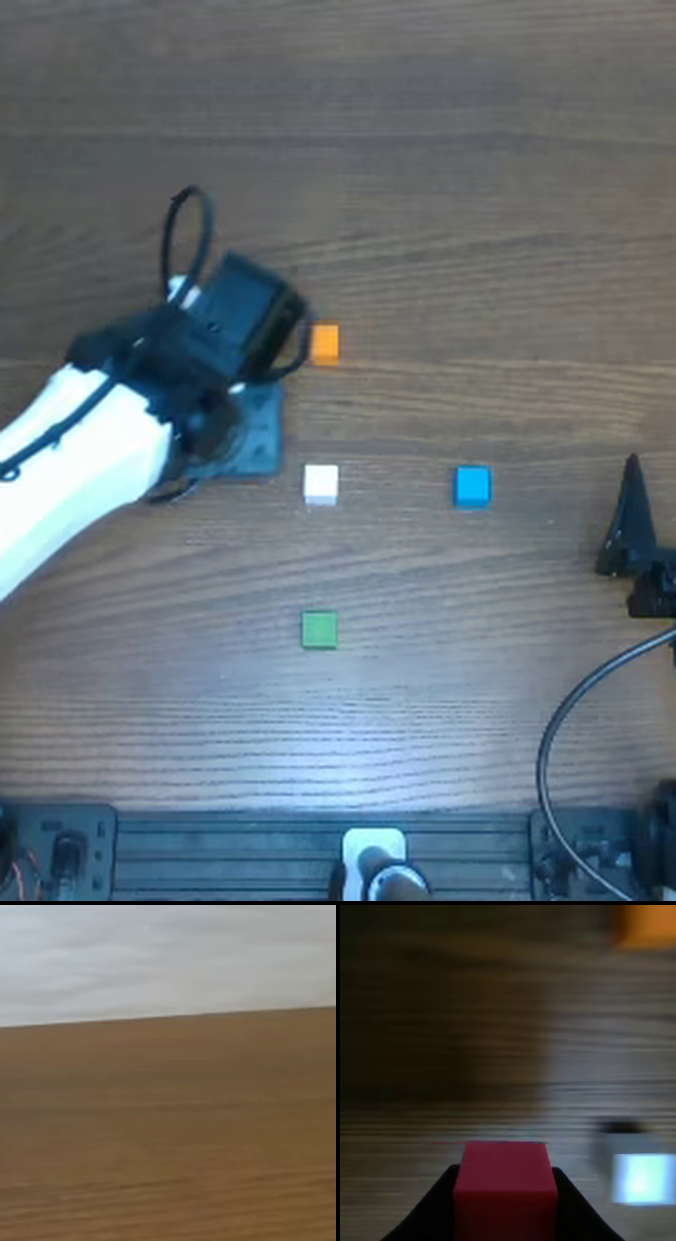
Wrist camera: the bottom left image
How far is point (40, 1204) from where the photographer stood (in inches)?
15.34

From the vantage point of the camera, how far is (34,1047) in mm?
592

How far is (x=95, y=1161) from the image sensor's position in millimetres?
431

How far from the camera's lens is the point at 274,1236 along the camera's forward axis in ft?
1.202

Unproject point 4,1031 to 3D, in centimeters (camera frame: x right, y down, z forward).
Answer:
(-16.1, -4.0, 62.5)

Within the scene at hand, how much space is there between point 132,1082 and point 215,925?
0.586ft

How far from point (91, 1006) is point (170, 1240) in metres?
0.327

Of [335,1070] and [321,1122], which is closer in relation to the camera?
[321,1122]

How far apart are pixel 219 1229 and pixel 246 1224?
0.017 meters

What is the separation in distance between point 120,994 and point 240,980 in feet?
0.376

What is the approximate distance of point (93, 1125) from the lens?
470 millimetres

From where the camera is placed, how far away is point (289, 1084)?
526mm

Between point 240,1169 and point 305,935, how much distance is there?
0.943 feet

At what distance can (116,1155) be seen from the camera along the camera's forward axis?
17.18 inches

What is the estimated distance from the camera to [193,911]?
1.985 ft

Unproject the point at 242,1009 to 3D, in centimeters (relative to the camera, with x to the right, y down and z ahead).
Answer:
(7.0, -6.0, 65.6)

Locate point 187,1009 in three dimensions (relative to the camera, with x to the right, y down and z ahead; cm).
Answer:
(1.7, -6.0, 64.9)

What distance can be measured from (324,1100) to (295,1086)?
0.093 feet

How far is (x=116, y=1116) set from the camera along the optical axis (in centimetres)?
48.4
